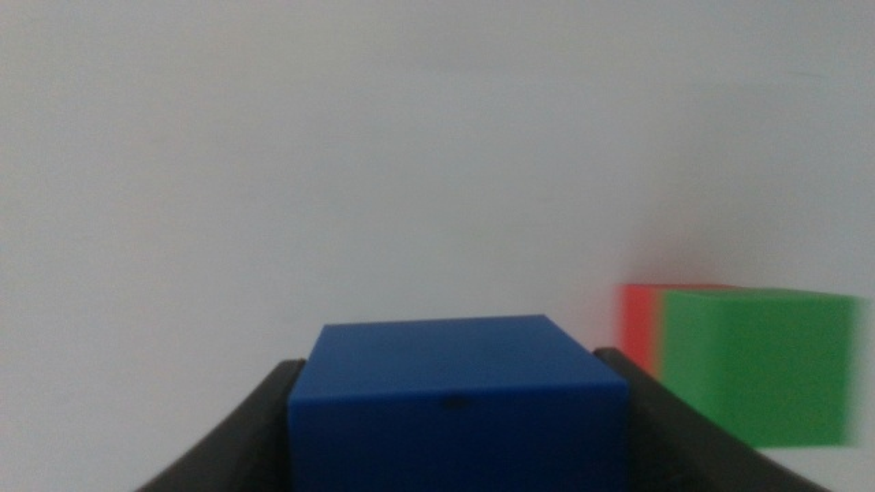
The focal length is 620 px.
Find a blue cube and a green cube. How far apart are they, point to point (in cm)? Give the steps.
Blue cube: pixel (445, 403), depth ≈ 9.7 cm
Green cube: pixel (758, 342), depth ≈ 19.8 cm
Gap across the image ≈ 10.0 cm
Depth gap = 19.8 − 9.7 = 10.1 cm
Distance = √(gap across the image² + depth gap²) = √(10.0² + 10.1²) = 14.2 cm
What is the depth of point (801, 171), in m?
0.304
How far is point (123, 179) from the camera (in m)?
0.301
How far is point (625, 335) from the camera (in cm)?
29.4
